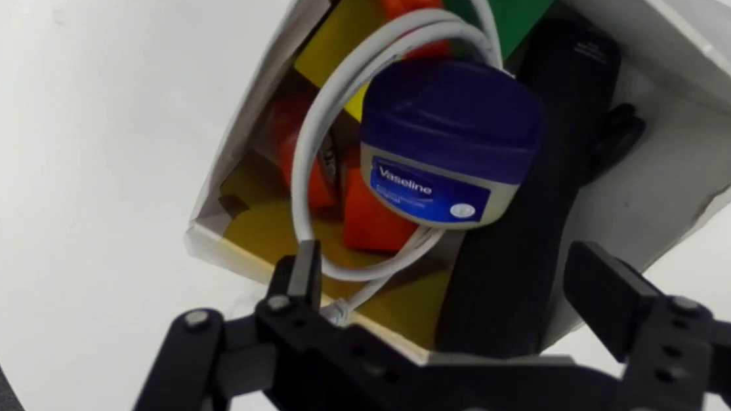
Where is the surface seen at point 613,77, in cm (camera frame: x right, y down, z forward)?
(12.9, -6.7, 23.7)

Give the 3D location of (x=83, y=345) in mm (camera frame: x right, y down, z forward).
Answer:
(-236, 117, 370)

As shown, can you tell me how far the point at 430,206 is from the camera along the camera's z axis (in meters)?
0.188

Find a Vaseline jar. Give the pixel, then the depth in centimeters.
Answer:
(451, 143), 16.7 centimeters

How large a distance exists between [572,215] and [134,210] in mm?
284

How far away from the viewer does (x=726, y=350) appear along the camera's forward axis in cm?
10.9

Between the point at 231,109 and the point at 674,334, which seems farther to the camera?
the point at 231,109

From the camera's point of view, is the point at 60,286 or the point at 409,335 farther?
the point at 60,286

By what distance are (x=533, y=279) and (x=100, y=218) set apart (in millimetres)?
287

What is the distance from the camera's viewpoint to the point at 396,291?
252 mm

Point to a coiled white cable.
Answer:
[308, 143]

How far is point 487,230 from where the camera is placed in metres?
0.219

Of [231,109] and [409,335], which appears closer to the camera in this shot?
[409,335]

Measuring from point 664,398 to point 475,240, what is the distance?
0.479 ft

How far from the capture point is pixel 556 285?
240 millimetres

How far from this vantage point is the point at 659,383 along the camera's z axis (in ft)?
0.264

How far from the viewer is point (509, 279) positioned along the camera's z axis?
8.39 inches

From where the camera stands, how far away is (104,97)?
0.899ft

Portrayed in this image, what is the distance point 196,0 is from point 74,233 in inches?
7.59
